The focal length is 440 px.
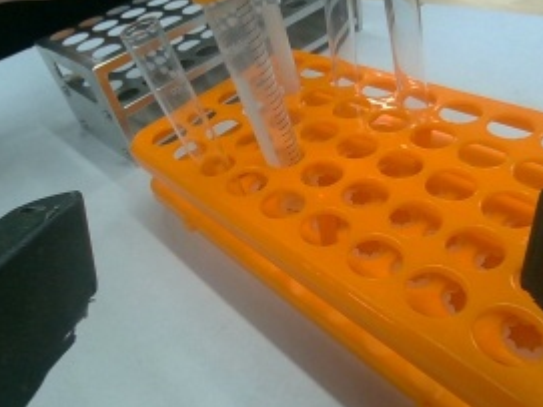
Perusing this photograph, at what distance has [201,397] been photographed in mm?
170

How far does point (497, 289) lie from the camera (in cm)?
12.6

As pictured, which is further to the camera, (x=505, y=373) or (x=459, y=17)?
(x=459, y=17)

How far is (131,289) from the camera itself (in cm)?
22.0

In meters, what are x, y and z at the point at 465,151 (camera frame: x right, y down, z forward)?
(0.079, -0.021, 0.177)

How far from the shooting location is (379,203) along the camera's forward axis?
0.557 feet

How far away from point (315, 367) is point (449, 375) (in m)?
0.066

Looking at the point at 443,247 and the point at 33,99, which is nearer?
the point at 443,247

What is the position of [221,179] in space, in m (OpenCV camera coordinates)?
(-0.022, -0.010, 0.190)

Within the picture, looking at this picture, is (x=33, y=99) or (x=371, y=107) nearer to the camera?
(x=371, y=107)

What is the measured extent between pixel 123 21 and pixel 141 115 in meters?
0.075

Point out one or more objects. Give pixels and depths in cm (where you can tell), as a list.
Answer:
- open clear tube [163, 83]
- orange-capped graduated tube [245, 59]: 15.9 cm

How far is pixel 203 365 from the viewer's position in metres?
0.180

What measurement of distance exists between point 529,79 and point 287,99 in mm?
177

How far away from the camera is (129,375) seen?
0.601ft

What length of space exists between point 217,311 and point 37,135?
0.866 ft

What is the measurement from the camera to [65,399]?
18.1 cm

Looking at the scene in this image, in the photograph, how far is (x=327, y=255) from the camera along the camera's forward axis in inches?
5.78
